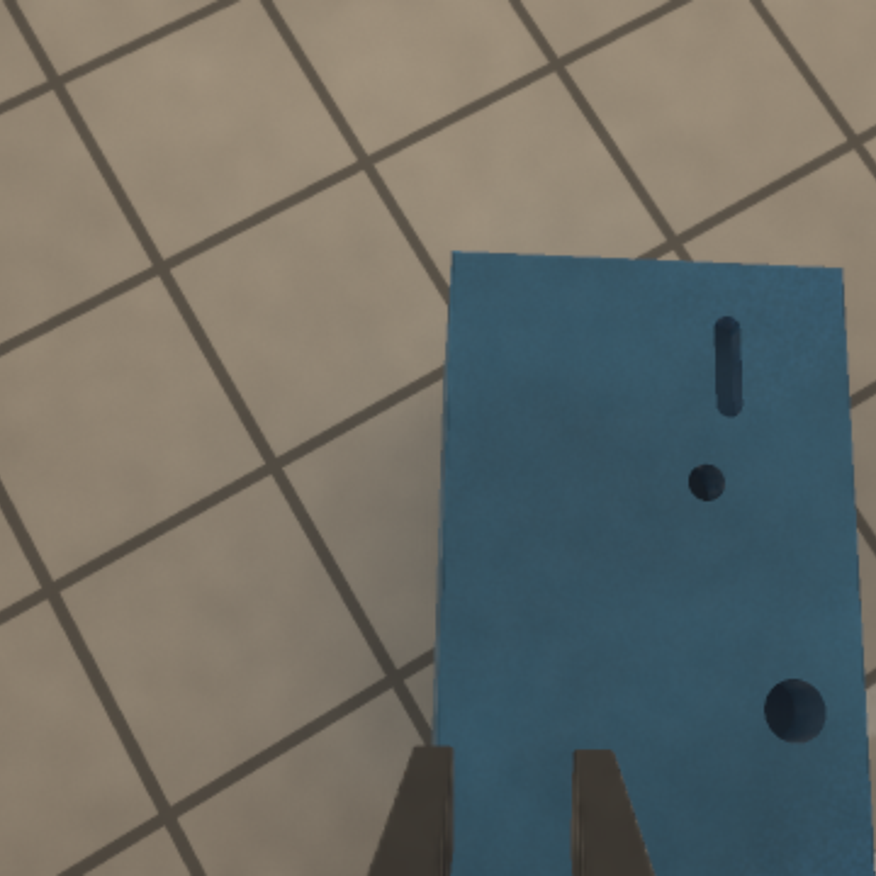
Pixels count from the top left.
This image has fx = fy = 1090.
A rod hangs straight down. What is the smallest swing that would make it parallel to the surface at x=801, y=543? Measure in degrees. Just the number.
90
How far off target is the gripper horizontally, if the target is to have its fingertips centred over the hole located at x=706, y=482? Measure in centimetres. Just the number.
5.4
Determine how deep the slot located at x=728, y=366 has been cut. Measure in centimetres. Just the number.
0.5
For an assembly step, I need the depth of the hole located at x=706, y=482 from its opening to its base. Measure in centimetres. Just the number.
1.1
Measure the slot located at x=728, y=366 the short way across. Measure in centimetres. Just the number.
0.4
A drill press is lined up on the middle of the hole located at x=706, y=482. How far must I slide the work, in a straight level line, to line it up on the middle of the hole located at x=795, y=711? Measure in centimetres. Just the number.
3.6
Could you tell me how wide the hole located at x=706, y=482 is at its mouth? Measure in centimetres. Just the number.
0.6
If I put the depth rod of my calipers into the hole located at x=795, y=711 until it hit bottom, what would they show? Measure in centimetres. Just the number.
1.4
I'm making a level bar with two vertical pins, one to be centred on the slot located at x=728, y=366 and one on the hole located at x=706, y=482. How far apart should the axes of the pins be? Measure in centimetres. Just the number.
1.9
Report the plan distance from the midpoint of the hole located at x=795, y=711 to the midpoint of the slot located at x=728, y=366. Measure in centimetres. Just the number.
5.3
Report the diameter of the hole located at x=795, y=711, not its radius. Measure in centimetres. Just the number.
0.9
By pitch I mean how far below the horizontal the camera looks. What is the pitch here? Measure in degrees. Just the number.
77
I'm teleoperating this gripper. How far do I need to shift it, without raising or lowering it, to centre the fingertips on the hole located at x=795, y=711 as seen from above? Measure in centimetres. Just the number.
4.5
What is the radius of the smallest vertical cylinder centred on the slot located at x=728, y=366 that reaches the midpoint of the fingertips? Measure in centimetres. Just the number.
7.2
